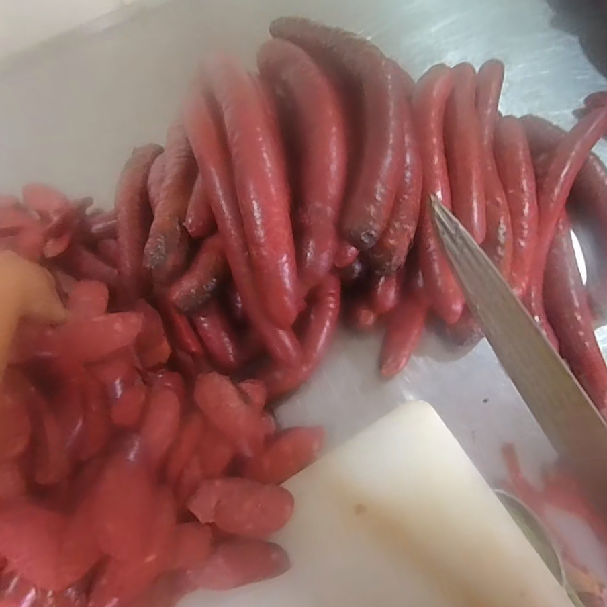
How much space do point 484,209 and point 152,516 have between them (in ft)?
1.353

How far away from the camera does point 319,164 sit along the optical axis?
327 mm

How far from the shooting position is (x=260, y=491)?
1.146 feet

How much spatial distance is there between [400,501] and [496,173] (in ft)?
1.173

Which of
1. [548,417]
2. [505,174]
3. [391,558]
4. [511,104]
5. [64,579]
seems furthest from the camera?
[511,104]

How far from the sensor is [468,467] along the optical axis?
1.203 ft

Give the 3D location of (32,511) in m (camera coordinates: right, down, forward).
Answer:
(-0.200, 0.154, 0.284)

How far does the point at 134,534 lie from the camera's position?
1.029ft

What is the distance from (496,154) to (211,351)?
0.390m

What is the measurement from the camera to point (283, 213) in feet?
0.997

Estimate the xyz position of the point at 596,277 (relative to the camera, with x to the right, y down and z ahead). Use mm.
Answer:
(330, -29, 435)

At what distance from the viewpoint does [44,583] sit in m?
0.292

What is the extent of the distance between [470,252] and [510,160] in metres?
0.254

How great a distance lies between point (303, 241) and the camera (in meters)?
0.316

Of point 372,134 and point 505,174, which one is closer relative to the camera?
point 372,134

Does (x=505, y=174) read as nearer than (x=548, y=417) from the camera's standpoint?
No

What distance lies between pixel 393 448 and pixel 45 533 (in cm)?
29.5

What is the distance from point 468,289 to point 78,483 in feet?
1.081

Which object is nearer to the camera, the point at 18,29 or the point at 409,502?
the point at 409,502

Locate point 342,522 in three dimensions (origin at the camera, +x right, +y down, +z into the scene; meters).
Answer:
(0.035, 0.198, 0.349)

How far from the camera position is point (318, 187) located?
321 mm

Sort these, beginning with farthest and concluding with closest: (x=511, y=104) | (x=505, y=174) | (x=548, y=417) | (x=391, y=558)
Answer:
(x=511, y=104) > (x=505, y=174) > (x=391, y=558) > (x=548, y=417)

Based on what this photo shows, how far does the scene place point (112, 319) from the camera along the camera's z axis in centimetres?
35.6
